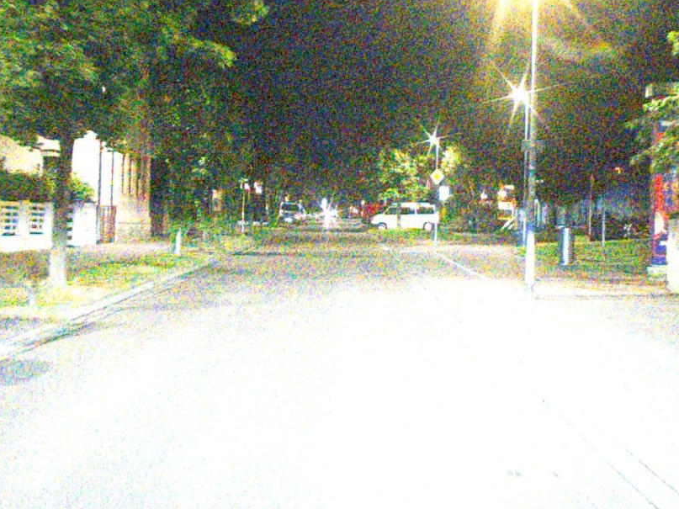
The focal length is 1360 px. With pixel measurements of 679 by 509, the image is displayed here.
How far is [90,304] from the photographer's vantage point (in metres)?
21.3

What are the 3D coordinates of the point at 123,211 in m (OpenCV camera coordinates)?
(-8.66, -1.64, 54.64)

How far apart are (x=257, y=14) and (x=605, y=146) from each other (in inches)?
2086

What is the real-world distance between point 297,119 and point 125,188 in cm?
1744

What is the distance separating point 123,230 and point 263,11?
106ft

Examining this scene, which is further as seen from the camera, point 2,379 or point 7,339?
point 7,339

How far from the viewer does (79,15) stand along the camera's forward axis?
2085cm

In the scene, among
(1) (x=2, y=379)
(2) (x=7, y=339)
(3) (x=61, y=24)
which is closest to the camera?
(1) (x=2, y=379)

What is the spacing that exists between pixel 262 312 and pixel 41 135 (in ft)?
14.6

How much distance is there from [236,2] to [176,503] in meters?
17.1

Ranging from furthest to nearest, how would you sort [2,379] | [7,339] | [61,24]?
1. [61,24]
2. [7,339]
3. [2,379]

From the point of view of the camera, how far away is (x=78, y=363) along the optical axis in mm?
13951

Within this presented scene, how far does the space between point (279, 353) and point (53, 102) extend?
8.80 m

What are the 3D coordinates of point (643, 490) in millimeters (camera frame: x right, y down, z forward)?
(1722, 1271, 7702)

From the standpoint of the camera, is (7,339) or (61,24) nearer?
(7,339)

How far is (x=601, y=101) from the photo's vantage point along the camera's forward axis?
72.6 metres

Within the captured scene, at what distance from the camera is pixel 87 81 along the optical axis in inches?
769

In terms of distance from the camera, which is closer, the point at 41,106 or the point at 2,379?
the point at 2,379

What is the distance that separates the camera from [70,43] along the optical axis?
66.8ft

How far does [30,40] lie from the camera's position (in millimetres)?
19465

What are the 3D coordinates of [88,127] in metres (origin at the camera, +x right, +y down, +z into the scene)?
(-4.15, -2.02, 22.63)

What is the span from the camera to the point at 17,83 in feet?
62.7

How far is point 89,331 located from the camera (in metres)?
17.8
